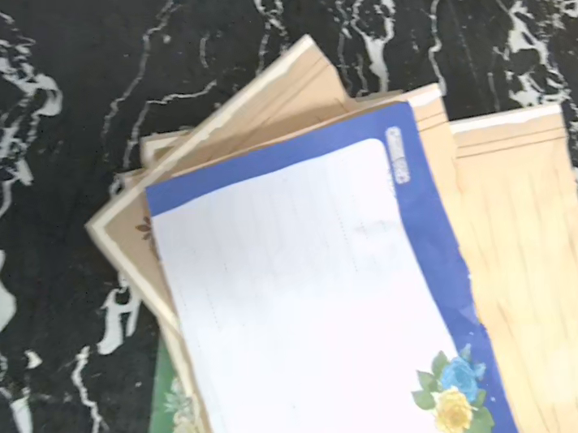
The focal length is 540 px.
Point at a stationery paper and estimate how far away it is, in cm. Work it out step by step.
Pixel: (340, 355)
Endpoints: (209, 423), (486, 335)
Apparent size = sqrt((486 - 209)^2 + (423 - 335)^2) = 291 px
Real size ≈ 12.2 cm
Depth = focal length * real size / apparent size = 540 * 12.2 / 291 = 22.6 cm
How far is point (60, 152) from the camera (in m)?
0.22
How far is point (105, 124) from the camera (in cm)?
23.0
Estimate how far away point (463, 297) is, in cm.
23.6
